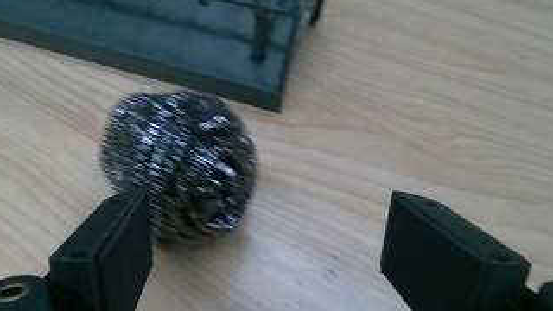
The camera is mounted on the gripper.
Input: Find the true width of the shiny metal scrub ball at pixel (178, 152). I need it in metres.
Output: To grasp the shiny metal scrub ball at pixel (178, 152), the gripper must open about 0.055 metres.
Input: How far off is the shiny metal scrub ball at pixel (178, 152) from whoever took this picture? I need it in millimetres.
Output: The estimated depth of the shiny metal scrub ball at pixel (178, 152) from the camera is 131 millimetres.
